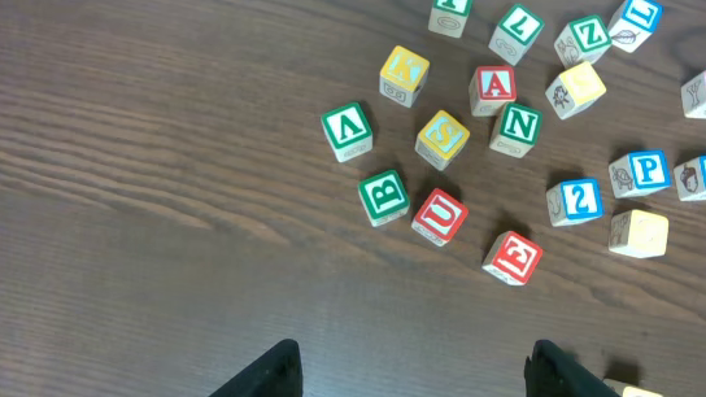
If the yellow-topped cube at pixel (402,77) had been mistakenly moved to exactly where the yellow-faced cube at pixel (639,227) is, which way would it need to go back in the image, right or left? Left.
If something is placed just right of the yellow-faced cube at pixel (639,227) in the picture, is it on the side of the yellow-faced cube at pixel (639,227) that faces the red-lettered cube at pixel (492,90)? No.
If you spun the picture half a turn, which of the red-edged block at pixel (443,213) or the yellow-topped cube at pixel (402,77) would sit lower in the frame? The yellow-topped cube.
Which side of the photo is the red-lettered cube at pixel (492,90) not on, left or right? Left.
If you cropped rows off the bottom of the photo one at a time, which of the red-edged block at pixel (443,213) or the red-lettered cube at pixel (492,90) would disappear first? The red-edged block.
